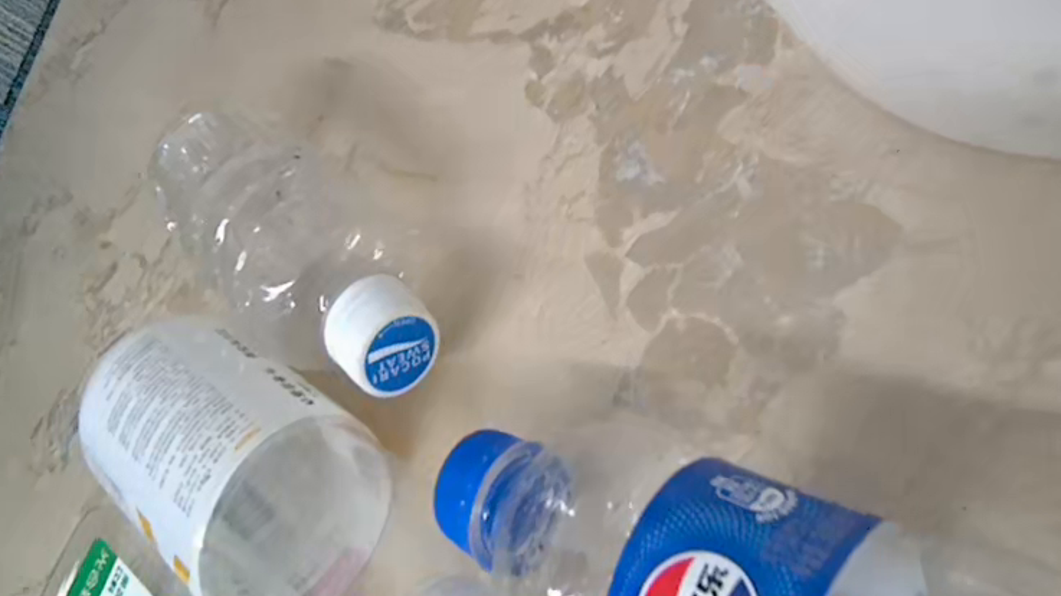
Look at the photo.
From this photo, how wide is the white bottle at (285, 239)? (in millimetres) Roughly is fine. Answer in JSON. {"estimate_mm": 57}
